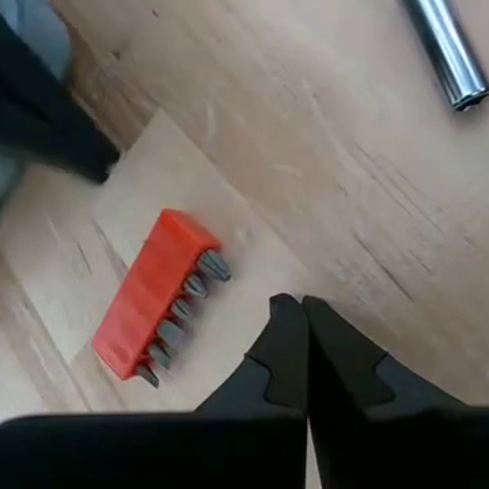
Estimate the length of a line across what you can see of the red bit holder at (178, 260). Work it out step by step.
Real size ≈ 5.0 cm
Opposite edges: (119, 377), (205, 228)
Size in the image = √((205 − 119)² + (377 − 228)²) = 172 px
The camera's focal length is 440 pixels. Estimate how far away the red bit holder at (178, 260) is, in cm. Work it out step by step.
Depth = focal length × real size ÷ size in the image = 440 × 5.0 ÷ 172 = 12.8 cm
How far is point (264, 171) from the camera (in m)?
0.116
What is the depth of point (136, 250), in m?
0.137
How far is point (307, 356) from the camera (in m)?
0.075
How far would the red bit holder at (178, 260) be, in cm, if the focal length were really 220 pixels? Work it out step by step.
Depth = focal length × real size ÷ size in the image = 220 × 5.0 ÷ 172 = 6.4 cm
